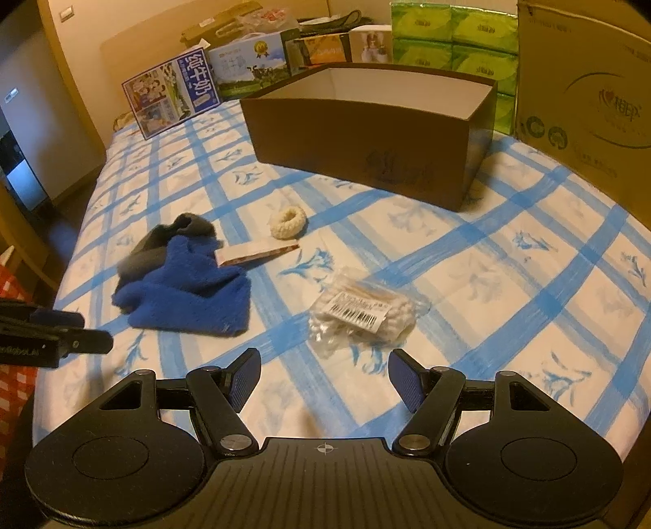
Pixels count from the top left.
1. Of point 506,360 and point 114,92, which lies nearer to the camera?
Point 506,360
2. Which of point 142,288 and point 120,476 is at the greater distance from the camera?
Point 142,288
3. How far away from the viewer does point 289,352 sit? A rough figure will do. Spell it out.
Two hundred fifty-two millimetres
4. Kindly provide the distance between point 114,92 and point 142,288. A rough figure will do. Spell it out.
One thousand six hundred forty-four millimetres
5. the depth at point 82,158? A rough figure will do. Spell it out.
One thousand nine hundred eighty-three millimetres
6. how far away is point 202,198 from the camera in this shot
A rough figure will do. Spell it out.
Four hundred forty-one millimetres
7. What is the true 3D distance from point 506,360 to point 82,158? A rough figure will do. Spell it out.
Three thousand two hundred eleven millimetres
